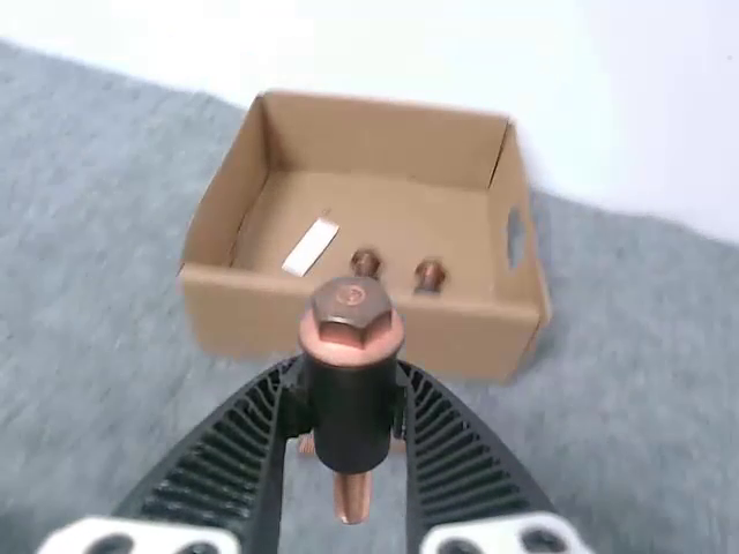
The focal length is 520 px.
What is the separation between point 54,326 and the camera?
30.1 centimetres

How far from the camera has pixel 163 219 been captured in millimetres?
363

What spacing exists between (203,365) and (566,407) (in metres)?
0.21

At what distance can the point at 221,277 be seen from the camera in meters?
0.26

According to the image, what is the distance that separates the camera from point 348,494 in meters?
0.14

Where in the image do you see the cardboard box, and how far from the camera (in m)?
(260, 312), 0.270 m

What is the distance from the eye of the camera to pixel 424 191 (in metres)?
0.41

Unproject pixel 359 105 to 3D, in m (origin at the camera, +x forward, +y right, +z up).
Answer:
(0.369, -0.003, 0.116)

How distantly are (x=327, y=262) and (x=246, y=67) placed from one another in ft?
0.68

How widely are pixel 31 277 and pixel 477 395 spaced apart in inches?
10.86

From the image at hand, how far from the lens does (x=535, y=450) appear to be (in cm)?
28.1

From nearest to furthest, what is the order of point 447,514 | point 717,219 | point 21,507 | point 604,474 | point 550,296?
point 447,514 → point 21,507 → point 604,474 → point 550,296 → point 717,219

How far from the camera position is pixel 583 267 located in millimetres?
374

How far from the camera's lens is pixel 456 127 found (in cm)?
38.3

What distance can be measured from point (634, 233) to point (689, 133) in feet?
0.26

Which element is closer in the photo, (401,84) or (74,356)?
(74,356)

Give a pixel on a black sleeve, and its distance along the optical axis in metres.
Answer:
[346,419], 0.115 metres

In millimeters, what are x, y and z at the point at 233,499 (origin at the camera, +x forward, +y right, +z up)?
(84, -21, -36)
